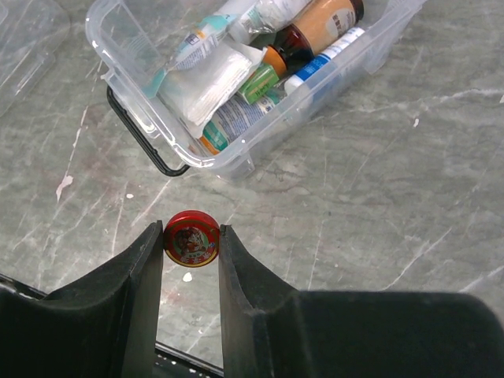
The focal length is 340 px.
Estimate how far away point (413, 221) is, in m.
0.308
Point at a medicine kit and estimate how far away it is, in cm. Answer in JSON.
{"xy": [115, 69], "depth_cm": 25.4}
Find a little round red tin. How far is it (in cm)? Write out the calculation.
Pixel: (191, 240)
Opposite edges: (192, 210), (192, 267)
Size in the image = 267 - 210 = 57 px
Actual size ≈ 2.6 cm
Depth = focal length × actual size / size in the image = 340 × 2.6 / 57 = 15.5 cm
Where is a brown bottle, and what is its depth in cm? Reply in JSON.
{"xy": [317, 20], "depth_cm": 29.8}
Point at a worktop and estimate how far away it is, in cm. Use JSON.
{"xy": [376, 236], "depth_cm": 31.3}
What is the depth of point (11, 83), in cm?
42.1
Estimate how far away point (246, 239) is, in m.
0.339
